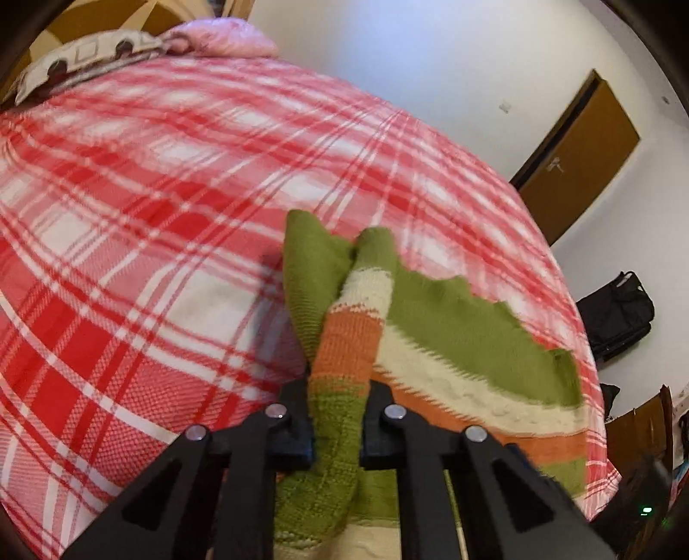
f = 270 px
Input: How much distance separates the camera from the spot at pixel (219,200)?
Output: It's about 8.3 inches away.
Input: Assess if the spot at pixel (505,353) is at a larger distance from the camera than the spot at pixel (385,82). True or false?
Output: False.
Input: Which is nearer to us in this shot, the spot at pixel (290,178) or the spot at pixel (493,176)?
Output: Going with the spot at pixel (290,178).
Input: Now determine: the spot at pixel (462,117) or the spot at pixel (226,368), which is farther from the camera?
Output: I think the spot at pixel (462,117).
